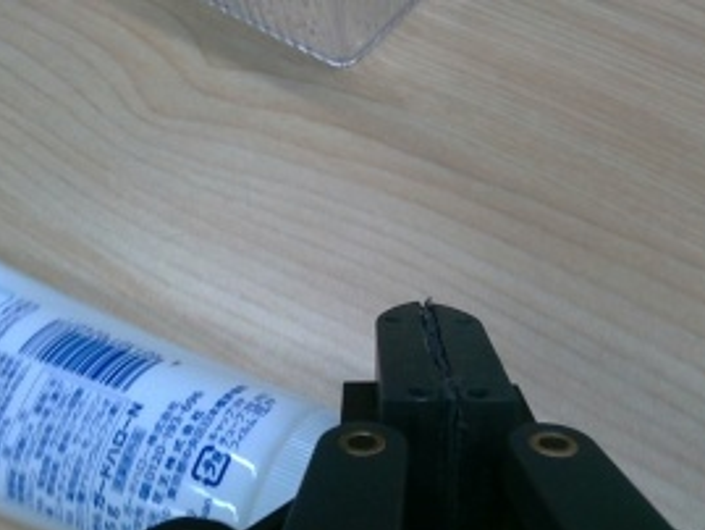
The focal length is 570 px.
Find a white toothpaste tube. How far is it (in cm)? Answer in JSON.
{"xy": [3, 397], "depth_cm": 12.9}
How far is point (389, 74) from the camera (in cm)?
18.0
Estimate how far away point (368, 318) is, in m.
0.147
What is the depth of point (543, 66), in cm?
17.7
